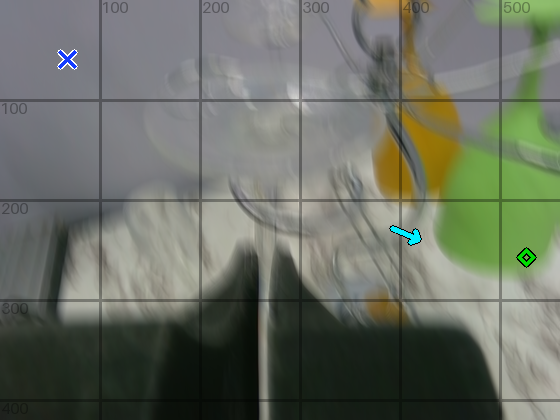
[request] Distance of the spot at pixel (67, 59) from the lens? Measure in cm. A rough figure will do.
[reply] 47
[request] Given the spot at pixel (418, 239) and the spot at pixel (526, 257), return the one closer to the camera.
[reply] spot at pixel (526, 257)
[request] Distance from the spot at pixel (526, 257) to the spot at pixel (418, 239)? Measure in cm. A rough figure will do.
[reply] 26
